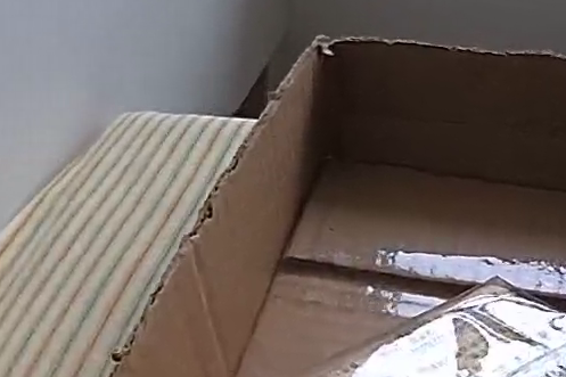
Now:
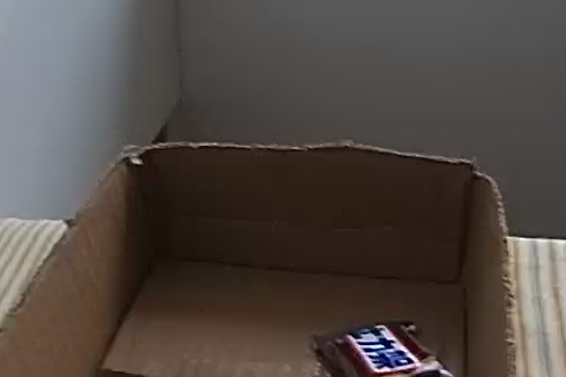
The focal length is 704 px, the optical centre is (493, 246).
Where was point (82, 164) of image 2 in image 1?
[206, 75]
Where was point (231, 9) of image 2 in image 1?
out of view
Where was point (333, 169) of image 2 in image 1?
[533, 80]
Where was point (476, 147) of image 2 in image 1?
out of view
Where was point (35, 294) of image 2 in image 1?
[244, 159]
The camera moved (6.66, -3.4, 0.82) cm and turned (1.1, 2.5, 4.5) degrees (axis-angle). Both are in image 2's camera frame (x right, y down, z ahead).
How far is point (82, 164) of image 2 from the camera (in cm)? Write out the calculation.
Same point in image 1: (206, 75)
Lens distortion: too large to triangulate
Depth ≈ 47.2 cm
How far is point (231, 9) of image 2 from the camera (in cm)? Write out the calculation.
Same point in image 1: out of view, so can't triangulate
Depth ≈ 65.6 cm
